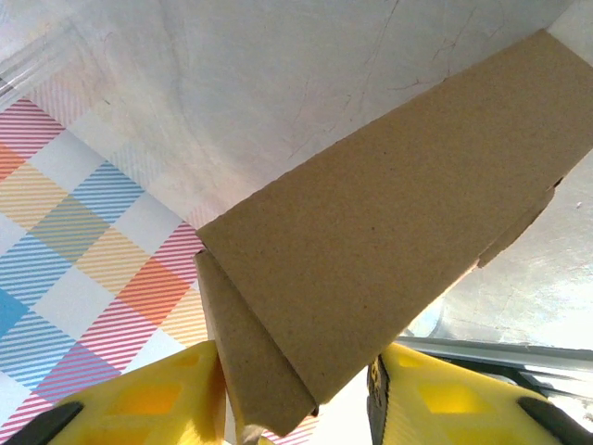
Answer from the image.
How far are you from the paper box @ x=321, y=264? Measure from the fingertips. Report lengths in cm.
Roughly 3 centimeters.

